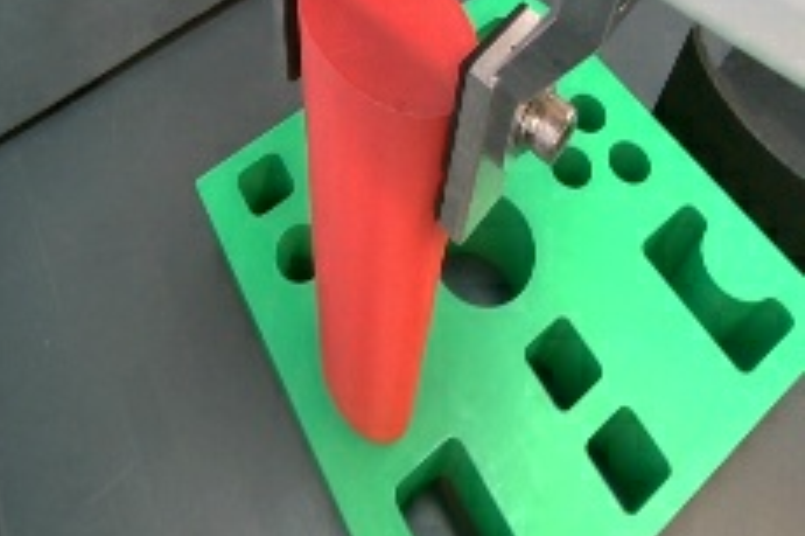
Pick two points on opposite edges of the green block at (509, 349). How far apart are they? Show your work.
Physical size ~ 23.2 cm
Edges: (308, 441), (761, 236)
Size in pixels = sqrt((761 - 308)**2 + (441 - 236)**2) = 497 px
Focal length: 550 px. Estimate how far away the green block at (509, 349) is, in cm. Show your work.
Depth = focal length * physical size / size in pixels = 550 * 23.2 / 497 = 25.7 cm
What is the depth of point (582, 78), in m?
0.315
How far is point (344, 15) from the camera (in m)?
0.130
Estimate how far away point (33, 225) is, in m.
0.352
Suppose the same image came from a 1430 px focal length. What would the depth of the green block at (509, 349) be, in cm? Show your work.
Depth = focal length * physical size / size in pixels = 1430 * 23.2 / 497 = 66.8 cm
